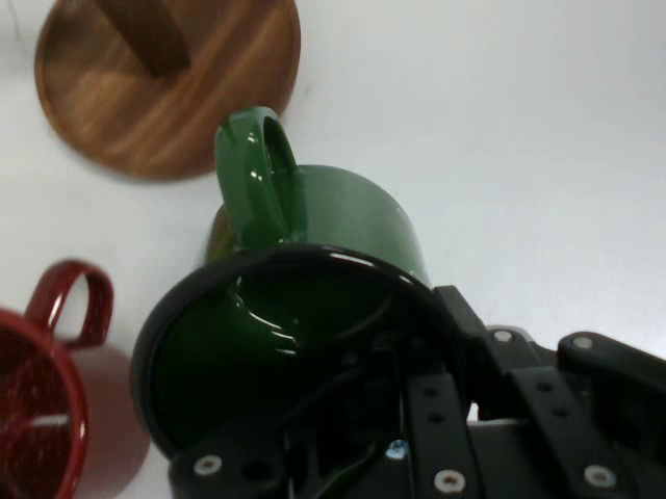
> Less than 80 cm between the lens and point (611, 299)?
Yes
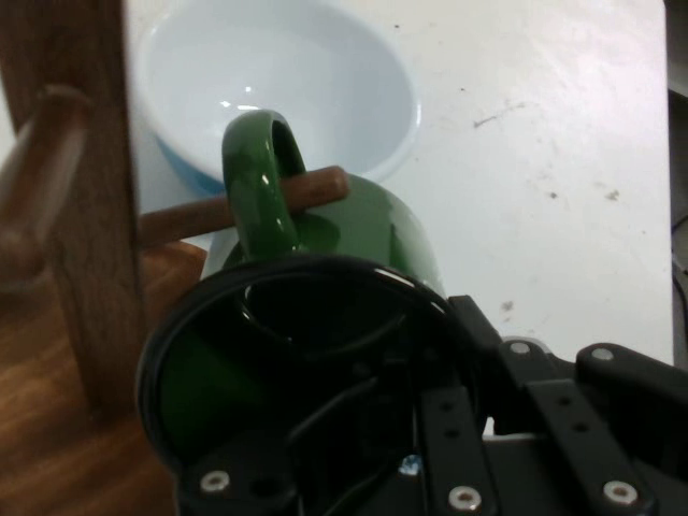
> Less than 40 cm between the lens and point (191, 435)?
Yes
